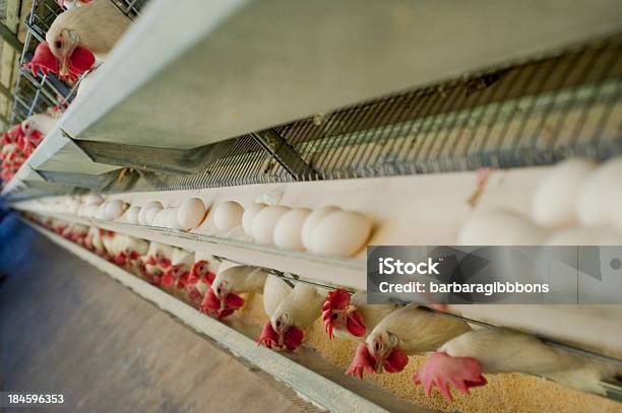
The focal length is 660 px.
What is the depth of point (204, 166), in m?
0.88
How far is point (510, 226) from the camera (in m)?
0.39
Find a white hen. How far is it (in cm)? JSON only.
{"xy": [403, 339], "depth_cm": 67.7}
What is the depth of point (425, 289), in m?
0.43
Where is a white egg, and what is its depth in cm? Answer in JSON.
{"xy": [500, 230], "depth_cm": 39.3}
